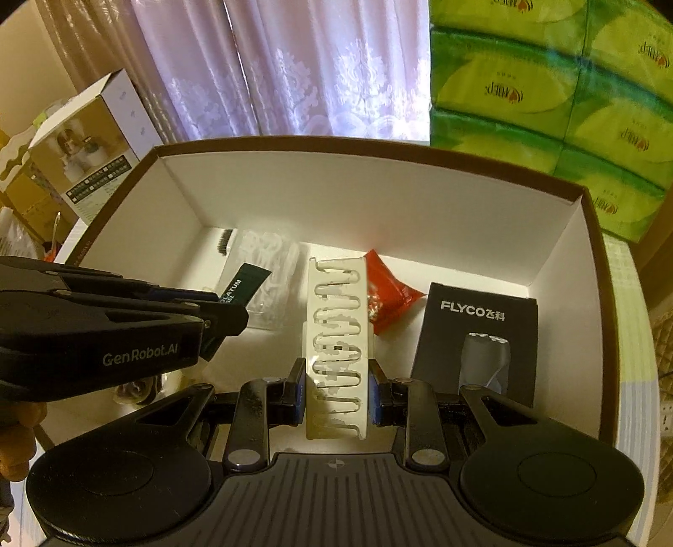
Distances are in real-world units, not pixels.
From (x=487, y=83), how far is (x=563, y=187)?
0.127 meters

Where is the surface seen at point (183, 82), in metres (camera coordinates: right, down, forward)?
(-0.650, -0.894, 1.014)

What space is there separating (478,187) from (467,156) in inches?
0.85

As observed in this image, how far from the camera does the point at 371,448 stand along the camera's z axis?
173 millimetres

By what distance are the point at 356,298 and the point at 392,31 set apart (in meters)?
1.108

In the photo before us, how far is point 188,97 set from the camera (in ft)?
3.560

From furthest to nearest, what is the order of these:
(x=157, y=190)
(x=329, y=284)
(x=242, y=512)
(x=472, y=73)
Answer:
(x=157, y=190), (x=472, y=73), (x=329, y=284), (x=242, y=512)

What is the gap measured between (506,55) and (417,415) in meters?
0.267

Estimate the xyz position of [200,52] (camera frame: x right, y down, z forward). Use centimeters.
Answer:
(-52.8, -93.6, 88.2)

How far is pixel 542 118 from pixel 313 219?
0.224 meters

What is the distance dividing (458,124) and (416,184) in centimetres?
12.2

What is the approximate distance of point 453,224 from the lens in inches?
8.10

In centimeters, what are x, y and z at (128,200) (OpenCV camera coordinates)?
(-17.6, -7.7, 21.9)

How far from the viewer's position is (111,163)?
0.974 feet

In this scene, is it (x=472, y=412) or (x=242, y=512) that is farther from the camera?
(x=472, y=412)

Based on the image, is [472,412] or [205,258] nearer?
[472,412]

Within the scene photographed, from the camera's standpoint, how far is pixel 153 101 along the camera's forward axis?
103.6 cm

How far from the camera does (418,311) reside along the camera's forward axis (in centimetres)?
23.9

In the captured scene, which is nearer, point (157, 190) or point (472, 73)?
point (472, 73)

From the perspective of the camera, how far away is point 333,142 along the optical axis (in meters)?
0.184

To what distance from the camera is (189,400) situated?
0.258 feet

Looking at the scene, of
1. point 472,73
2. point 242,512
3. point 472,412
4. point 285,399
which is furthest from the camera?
point 472,73

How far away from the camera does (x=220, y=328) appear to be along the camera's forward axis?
16.2 centimetres
